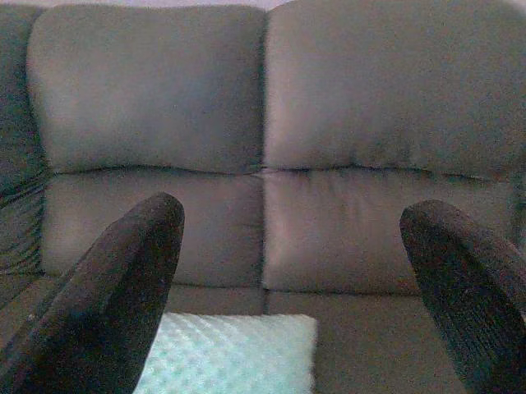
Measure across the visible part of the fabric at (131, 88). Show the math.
Physical span ≈ 50.5 cm
Endpoints: (29, 88), (260, 89)
Span in the image = √((260 - 29)² + (89 - 88)²) = 231 px
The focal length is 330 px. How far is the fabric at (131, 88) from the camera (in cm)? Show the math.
Distance = focal length · physical span / span in the image = 330 · 50.5 / 231 = 72.1 cm
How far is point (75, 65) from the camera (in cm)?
68.0
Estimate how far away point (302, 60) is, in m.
0.639
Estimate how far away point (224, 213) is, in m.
0.734
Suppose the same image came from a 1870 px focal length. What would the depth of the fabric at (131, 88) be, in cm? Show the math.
Distance = focal length · physical span / span in the image = 1870 · 50.5 / 231 = 408.8 cm
